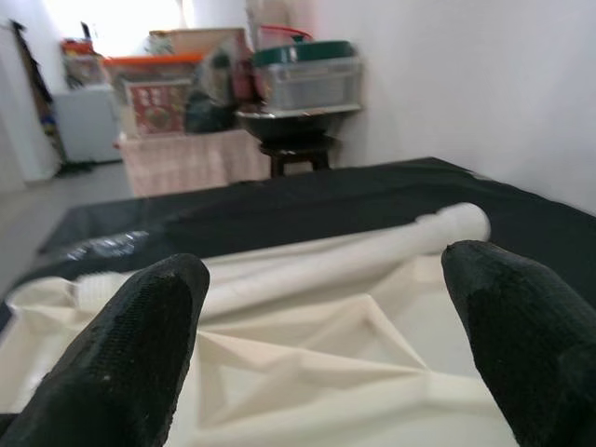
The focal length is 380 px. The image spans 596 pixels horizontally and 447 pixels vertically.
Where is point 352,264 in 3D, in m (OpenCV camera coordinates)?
(0.053, 0.043, 0.425)

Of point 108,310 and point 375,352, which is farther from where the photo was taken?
point 375,352

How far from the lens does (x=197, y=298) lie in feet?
0.30

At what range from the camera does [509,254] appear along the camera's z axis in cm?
8.2

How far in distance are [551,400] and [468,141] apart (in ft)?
2.84

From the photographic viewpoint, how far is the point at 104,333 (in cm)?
6.5

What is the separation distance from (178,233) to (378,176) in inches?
17.68

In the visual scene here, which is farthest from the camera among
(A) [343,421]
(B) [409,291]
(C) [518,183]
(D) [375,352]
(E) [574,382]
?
(C) [518,183]

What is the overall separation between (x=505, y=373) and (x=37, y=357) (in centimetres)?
38.5

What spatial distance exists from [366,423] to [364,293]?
164 mm

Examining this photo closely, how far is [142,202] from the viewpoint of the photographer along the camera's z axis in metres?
0.75

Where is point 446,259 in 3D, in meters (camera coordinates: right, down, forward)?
(0.037, 0.009, 0.098)

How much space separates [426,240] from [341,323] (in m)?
0.16

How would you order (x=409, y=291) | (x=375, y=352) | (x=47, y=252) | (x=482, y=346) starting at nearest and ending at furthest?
(x=482, y=346) → (x=375, y=352) → (x=409, y=291) → (x=47, y=252)

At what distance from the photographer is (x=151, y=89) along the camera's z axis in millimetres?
1279

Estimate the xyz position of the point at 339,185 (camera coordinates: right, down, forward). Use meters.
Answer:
(0.074, -0.083, 0.806)

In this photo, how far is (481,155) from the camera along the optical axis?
2.667 ft

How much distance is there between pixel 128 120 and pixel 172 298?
4.674ft

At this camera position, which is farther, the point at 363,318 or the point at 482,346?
the point at 363,318

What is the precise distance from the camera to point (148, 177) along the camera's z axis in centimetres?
135.5

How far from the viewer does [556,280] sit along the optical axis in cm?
7.0

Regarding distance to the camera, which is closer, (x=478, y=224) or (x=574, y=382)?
(x=574, y=382)

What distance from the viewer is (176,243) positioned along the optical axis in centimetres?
56.0
